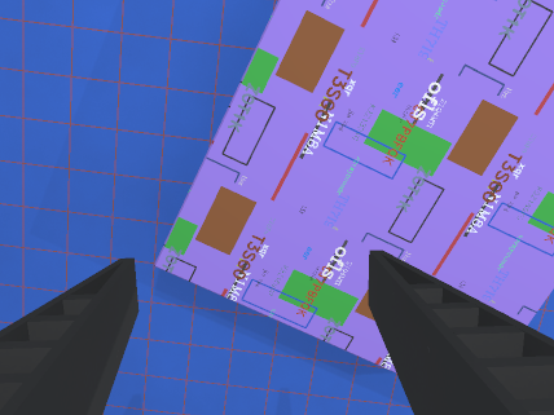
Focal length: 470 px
**Aligning with the box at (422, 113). Lateral correction? Vertical correction? Answer in a sentence.**
Getting the TCP in line with the box takes 0.077 m right and 0.040 m up.

**Which direction, left or right, aligns the end effector with point (139, 163)? Answer in a sentence.**
To line up with point (139, 163), the gripper must shift left.

**Guess how far the box is from the lens. Answer in a sentence.**
Looking through the camera, the box is about 0.211 m away.

**fingertips—point (259, 292) distance? Answer in a sentence.**
From the end effector fingertips to point (259, 292) it is 0.103 m.

